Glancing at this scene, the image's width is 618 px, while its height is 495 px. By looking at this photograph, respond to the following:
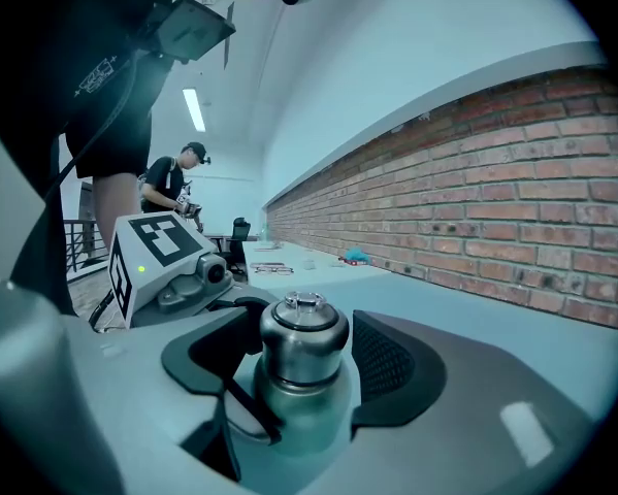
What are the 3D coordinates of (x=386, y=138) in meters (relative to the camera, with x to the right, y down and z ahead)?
(0.378, -0.518, 0.609)

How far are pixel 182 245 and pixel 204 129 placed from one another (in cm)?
393.3

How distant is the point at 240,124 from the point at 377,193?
11.036 feet

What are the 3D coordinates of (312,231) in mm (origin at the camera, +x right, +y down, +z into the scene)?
(28, -145, 1394)

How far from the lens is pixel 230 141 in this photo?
3.065m

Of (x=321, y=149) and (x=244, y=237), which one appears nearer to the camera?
(x=321, y=149)

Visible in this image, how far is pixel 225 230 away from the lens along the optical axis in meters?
3.296

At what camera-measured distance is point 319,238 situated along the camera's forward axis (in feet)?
4.181

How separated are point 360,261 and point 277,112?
3047 millimetres

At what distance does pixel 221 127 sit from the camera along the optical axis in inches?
98.31

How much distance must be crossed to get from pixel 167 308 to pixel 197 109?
3493mm

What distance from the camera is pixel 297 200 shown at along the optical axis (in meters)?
1.714

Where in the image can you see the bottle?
(296, 418)

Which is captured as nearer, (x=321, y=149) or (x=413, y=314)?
(x=413, y=314)

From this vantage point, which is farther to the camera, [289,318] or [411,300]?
[411,300]

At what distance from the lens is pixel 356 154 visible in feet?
2.665

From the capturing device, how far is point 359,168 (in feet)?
2.630

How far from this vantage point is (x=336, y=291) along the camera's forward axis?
470mm
